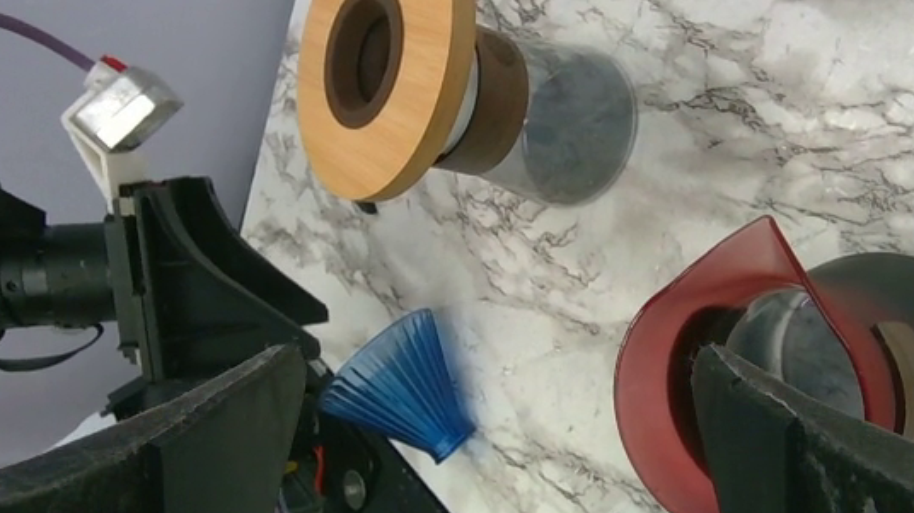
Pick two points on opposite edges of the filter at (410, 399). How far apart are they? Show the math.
True size ~ 8.6 cm
Edges: (364, 346), (454, 451)
Size in pixels = sqrt((454 - 364)**2 + (451 - 346)**2) = 138 px
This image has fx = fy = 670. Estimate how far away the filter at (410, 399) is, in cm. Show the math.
Depth = focal length * true size / size in pixels = 670 * 8.6 / 138 = 41.8 cm
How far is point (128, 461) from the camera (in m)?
0.086
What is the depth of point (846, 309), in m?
0.176
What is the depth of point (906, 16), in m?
0.263
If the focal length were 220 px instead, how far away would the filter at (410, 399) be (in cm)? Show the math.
Depth = focal length * true size / size in pixels = 220 * 8.6 / 138 = 13.7 cm
